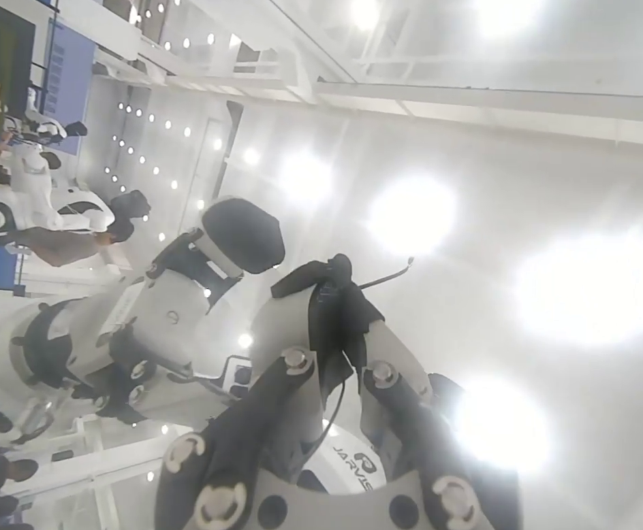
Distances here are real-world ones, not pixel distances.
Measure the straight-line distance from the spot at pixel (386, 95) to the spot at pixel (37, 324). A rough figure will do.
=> 17 ft
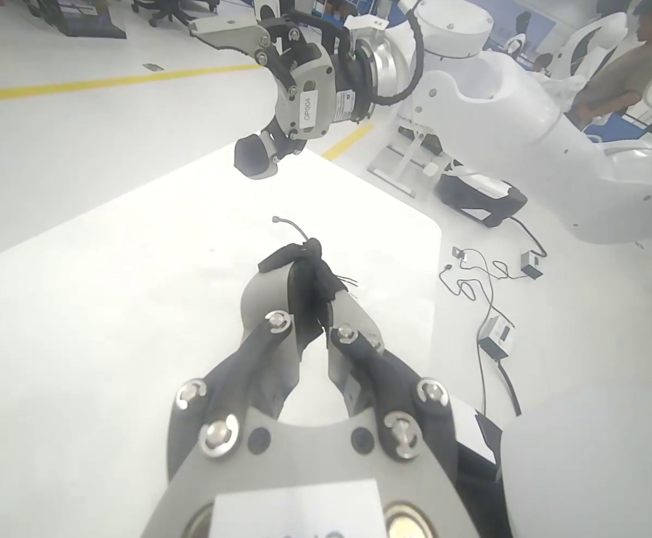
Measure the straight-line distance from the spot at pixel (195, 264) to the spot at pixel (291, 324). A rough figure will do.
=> 1 ft
